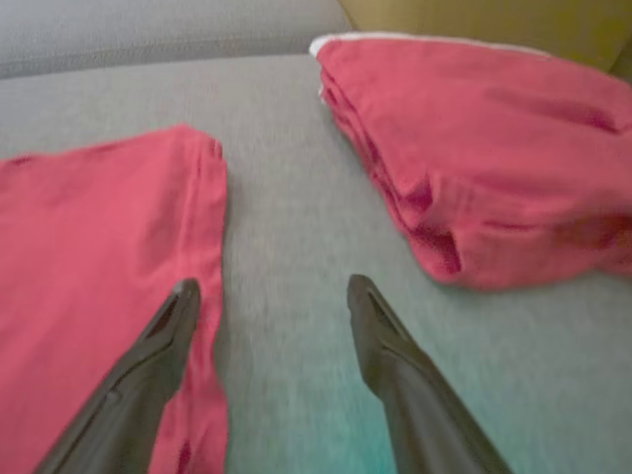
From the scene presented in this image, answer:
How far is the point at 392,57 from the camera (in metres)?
0.199

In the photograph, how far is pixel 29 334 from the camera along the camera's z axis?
106mm

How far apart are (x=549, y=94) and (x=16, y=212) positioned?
0.809ft

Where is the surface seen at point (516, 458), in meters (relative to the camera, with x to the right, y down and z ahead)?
(0.058, 0.064, 0.108)

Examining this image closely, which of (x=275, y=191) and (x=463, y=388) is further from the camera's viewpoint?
(x=275, y=191)

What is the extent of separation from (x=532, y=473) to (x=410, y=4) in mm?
455

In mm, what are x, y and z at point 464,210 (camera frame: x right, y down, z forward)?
(54, -9, 142)

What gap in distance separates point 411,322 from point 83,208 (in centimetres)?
13.9

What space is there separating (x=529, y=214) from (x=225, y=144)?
0.463ft

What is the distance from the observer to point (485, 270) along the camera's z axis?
0.138 meters

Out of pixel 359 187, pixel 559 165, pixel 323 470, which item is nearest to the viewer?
pixel 323 470

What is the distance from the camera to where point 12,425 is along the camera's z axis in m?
0.087

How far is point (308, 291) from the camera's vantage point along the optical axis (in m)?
0.135

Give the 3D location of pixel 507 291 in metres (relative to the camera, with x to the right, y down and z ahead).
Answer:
(0.072, 0.021, 0.146)

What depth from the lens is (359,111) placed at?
0.172 m

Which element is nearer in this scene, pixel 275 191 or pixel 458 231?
pixel 458 231

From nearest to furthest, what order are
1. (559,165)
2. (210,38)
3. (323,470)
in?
(323,470) < (559,165) < (210,38)

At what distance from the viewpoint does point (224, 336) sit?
0.120 metres

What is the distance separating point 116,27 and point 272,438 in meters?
0.485

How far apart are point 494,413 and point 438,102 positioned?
126 mm

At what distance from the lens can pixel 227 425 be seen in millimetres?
102

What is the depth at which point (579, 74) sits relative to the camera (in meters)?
0.209

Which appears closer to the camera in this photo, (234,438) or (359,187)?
(234,438)
